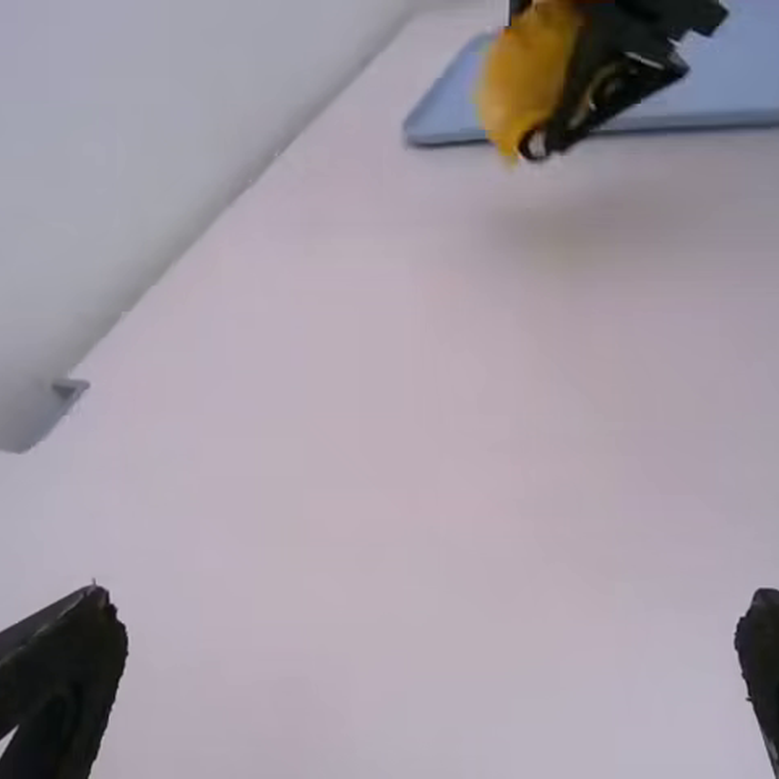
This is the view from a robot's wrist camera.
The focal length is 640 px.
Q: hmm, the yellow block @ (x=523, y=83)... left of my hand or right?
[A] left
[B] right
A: B
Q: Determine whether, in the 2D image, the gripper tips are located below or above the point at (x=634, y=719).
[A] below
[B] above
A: B
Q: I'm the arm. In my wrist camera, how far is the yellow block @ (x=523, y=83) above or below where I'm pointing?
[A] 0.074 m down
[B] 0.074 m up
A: B
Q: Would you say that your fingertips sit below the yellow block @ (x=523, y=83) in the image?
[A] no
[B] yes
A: B
